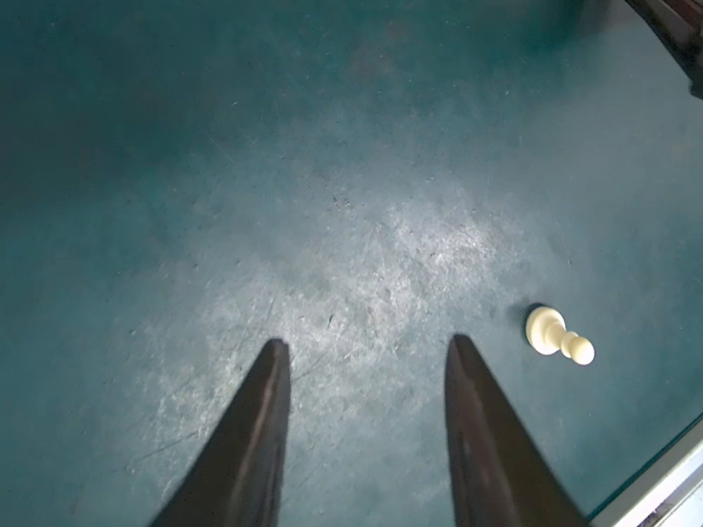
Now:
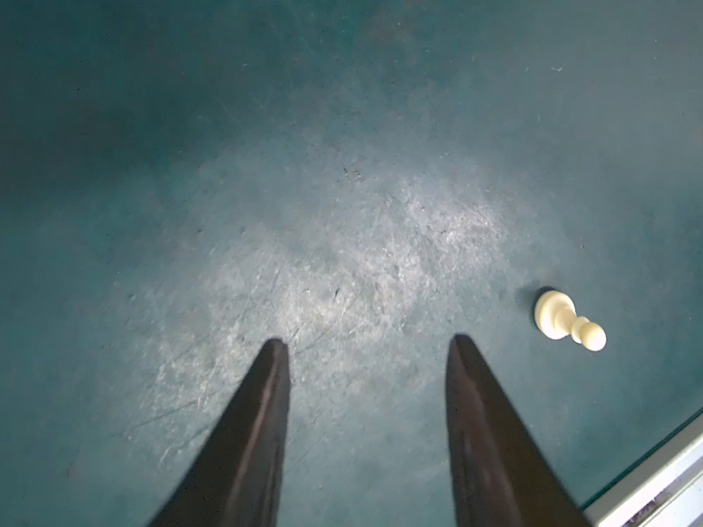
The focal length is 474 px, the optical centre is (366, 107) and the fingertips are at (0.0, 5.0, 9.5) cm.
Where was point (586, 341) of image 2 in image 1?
[576, 356]
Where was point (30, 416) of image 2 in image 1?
[36, 454]
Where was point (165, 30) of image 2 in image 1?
[158, 75]
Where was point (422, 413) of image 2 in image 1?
[419, 434]
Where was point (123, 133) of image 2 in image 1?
[119, 174]
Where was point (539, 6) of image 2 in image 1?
[515, 32]
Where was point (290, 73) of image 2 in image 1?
[278, 109]
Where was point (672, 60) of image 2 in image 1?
[647, 78]
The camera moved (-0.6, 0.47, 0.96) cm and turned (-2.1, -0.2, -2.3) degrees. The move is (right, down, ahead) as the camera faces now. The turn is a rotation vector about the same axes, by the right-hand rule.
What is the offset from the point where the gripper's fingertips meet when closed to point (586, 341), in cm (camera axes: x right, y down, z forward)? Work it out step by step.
In image 1: (576, 356)
Lens distortion: small
Corrected for the turn = (576, 356) rotated by (2.1, 0.2, 2.3) degrees = (564, 343)
Parallax in x = 564 - 586 = -22 px
Pixels from centre = 564 - 366 = 198 px
Depth = (focal length · move right - pixels from centre · move ahead) / parallax = (474 · (-0.6) - 198 · 0.96) / (-22) = (-284.4 - 190.08) / (-22) = -474.48 / (-22) = 21.6 cm
Right of the camera ≈ 10.0 cm
Down from the camera ≈ 10.0 cm
Offset = (right, down, depth) - fingertips = (10.0, 10.0, 21.6) - (0.0, 5.0, 9.5) = (10.0, 5.0, 12.1) cm
Between the fingers? no
